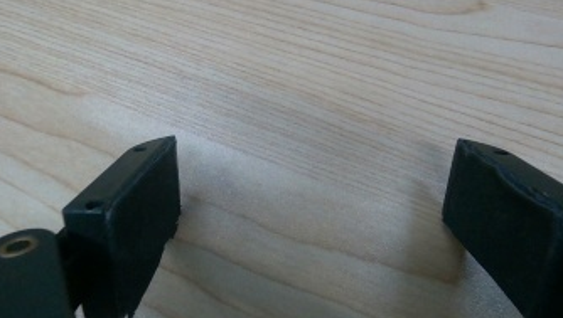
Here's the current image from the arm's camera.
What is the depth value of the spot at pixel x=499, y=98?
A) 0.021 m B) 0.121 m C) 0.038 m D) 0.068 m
B) 0.121 m
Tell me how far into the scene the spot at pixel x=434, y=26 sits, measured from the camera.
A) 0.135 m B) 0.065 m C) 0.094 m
A) 0.135 m
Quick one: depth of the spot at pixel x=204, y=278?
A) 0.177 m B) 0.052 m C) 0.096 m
C) 0.096 m
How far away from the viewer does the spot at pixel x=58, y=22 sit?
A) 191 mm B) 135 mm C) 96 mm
B) 135 mm
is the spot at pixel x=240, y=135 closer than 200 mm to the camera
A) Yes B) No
A) Yes
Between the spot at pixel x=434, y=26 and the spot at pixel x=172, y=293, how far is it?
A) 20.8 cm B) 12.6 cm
B) 12.6 cm
